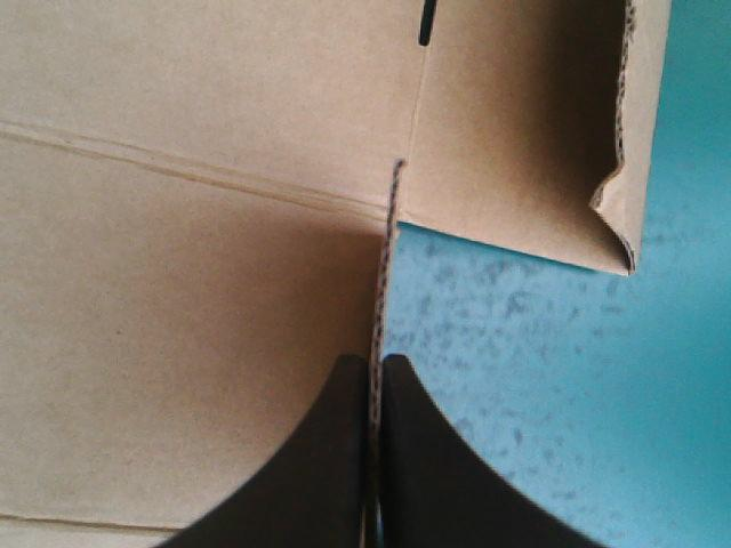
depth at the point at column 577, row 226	22 cm
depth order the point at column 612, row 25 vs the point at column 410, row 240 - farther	the point at column 612, row 25
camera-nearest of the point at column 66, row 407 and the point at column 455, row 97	the point at column 66, row 407
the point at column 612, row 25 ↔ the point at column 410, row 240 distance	12 cm
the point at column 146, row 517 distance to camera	17 cm
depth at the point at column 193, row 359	17 cm
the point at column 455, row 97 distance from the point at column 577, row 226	7 cm
